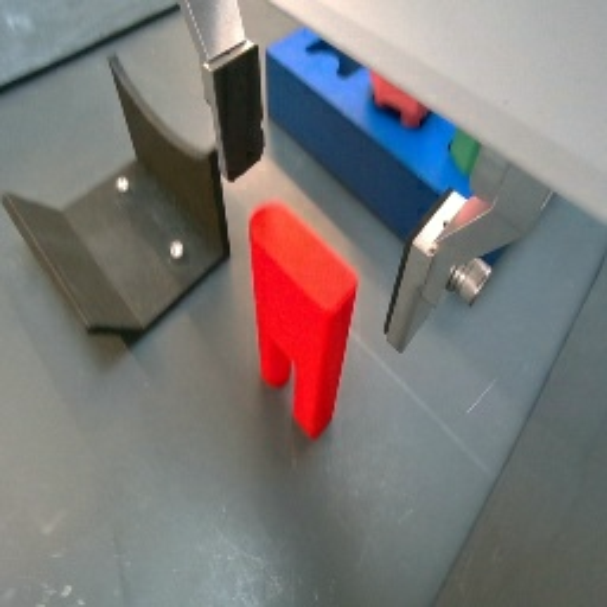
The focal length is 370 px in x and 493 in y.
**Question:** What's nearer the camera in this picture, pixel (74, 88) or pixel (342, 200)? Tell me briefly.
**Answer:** Looks like pixel (342, 200).

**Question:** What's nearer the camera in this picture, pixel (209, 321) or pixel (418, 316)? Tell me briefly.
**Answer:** Looks like pixel (418, 316).

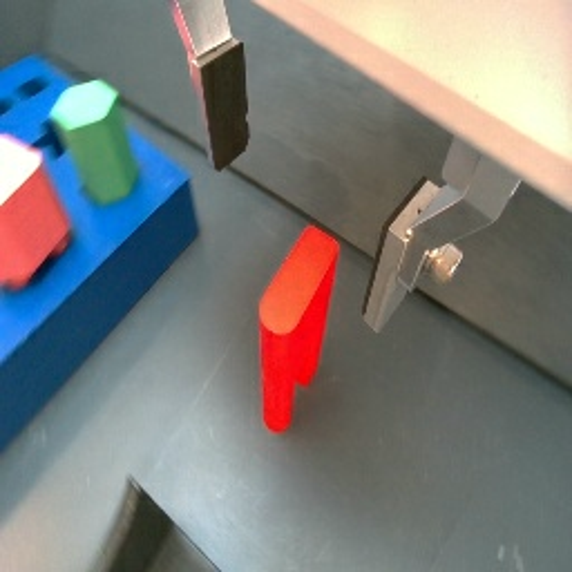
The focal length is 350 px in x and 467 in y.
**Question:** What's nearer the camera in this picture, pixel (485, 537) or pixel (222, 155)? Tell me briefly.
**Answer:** Looks like pixel (222, 155).

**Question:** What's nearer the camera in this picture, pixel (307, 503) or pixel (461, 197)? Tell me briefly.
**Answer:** Looks like pixel (461, 197).

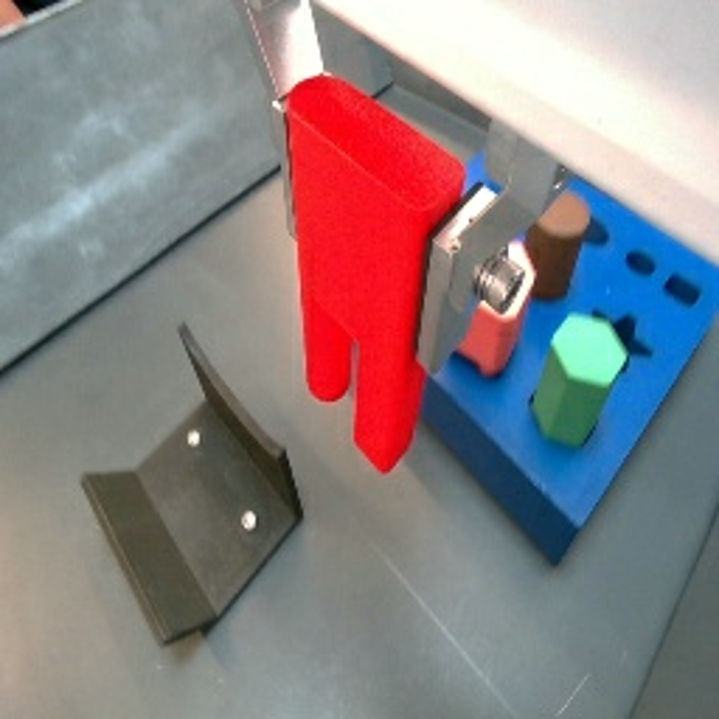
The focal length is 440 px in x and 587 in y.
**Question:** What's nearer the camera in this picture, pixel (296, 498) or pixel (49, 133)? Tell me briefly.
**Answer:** Looks like pixel (296, 498).

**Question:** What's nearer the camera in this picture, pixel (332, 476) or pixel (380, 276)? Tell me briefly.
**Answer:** Looks like pixel (380, 276).

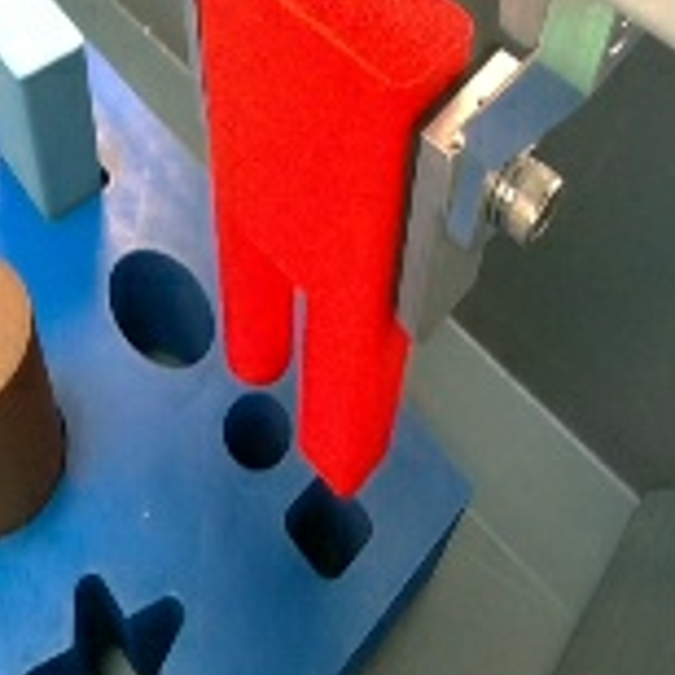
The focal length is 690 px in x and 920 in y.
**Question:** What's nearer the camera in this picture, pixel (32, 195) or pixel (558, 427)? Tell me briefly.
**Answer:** Looks like pixel (32, 195).

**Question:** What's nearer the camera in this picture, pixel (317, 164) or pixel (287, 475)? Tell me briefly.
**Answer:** Looks like pixel (317, 164).

